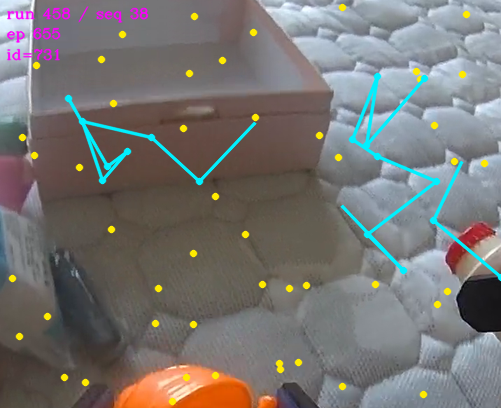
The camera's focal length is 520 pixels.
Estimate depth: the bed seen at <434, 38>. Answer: 57.9 centimeters
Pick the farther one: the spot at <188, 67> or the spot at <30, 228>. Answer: The spot at <188, 67>
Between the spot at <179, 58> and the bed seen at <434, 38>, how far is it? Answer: 31.0 centimeters
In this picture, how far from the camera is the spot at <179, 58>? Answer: 47.8 centimeters
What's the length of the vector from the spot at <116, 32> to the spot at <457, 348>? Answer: 39.0 centimeters
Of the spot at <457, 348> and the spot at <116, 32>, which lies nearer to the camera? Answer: The spot at <457, 348>
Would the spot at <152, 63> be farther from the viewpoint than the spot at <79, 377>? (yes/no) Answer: Yes
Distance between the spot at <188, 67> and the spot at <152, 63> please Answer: 3.3 centimeters
